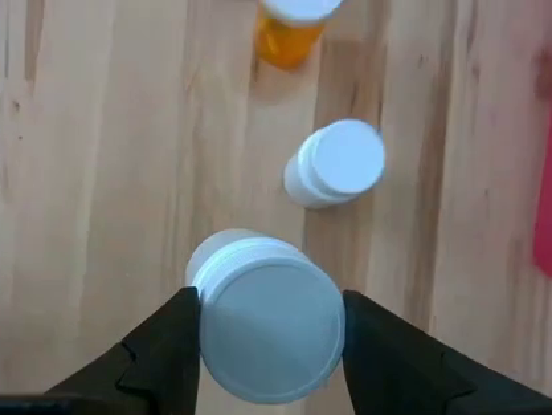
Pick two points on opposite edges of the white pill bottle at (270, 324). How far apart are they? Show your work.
Real span ≈ 4.4 cm
Endpoints: (254, 232), (285, 404)
Apparent span = √((285 − 254)² + (404 − 232)²) = 175 px
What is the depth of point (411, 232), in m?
0.276
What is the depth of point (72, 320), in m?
0.267
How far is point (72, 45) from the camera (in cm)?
27.0
